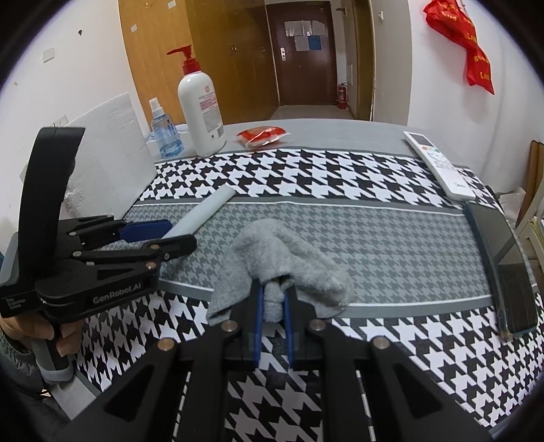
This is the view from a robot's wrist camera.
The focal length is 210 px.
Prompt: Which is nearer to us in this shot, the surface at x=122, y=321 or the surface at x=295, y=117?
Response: the surface at x=122, y=321

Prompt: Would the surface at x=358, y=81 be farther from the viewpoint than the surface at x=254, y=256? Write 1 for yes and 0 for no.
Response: 1

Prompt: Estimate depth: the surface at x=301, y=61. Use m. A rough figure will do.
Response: Looks like 2.6 metres.

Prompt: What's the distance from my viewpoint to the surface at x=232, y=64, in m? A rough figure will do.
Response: I'd say 1.4 metres.

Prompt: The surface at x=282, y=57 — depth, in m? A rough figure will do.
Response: I'd say 2.6 metres.

